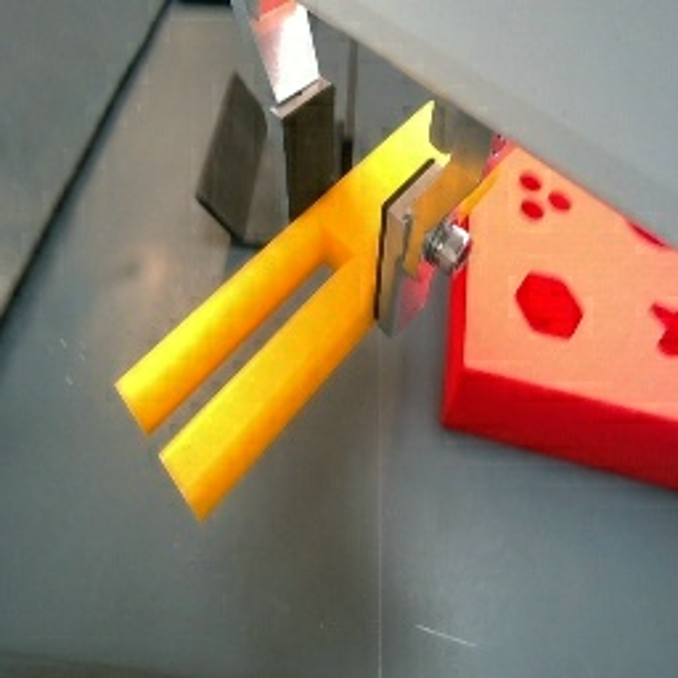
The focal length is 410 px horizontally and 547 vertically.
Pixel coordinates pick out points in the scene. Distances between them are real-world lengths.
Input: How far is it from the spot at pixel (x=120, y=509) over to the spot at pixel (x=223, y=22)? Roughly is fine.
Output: About 0.41 m
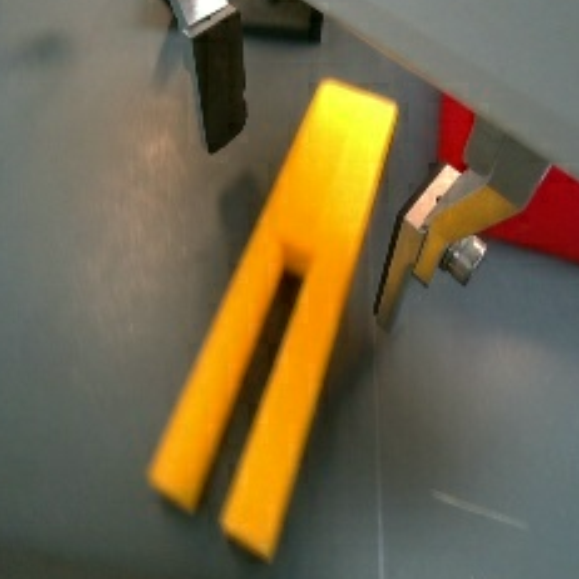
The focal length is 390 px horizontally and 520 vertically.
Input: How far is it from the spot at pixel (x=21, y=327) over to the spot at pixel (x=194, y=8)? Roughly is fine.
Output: About 0.11 m
